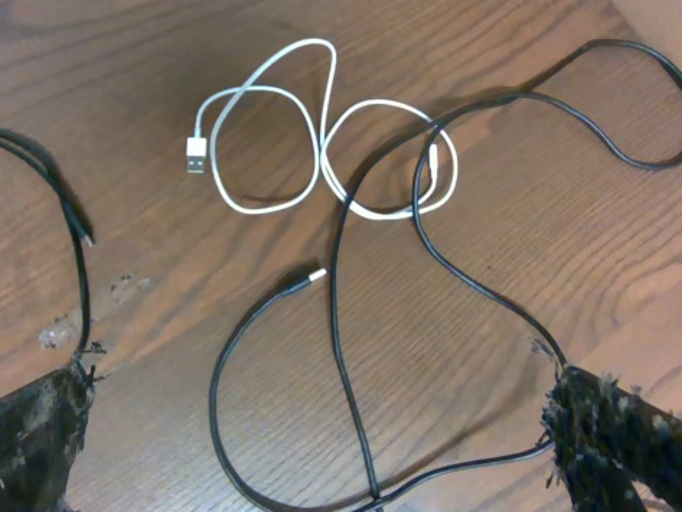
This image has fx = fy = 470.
Query: What about the small plug @ (193, 143), within 20 centimetres of the jaw tips? Yes or no?
Result: no
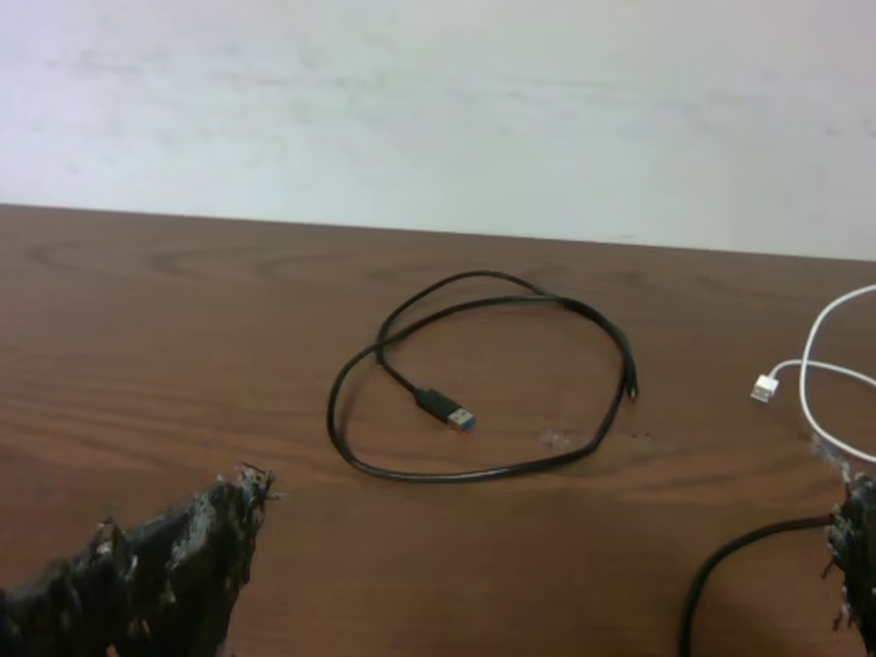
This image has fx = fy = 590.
Query: What about the small plug @ (767, 384), within 60 centimetres of the jaw tips? Yes or no?
Result: yes
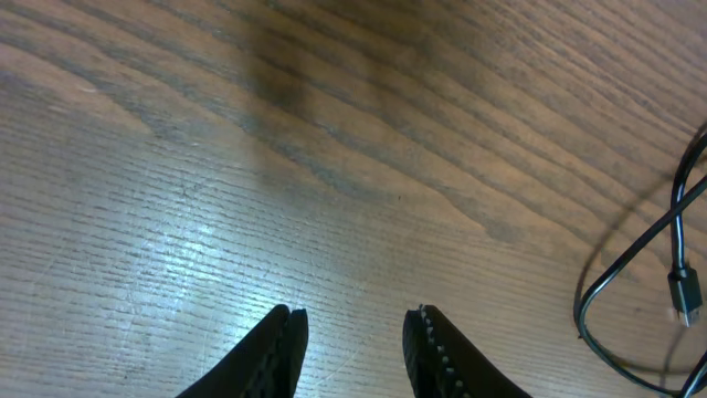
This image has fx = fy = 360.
Query: What about the small plug, within 13 centimetres of the jaw tips? Yes or no?
Result: no
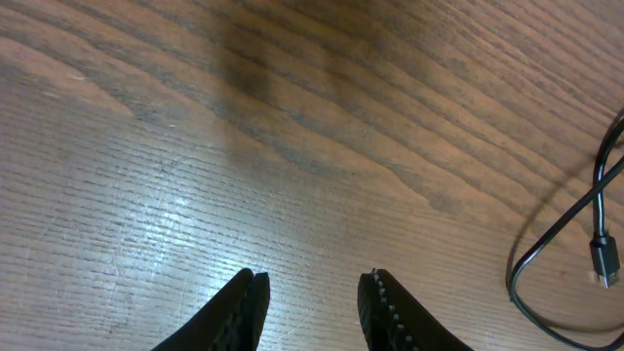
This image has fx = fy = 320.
Query: What about the small plug, within 50 centimetres of the jaw tips? Yes or no?
Result: yes
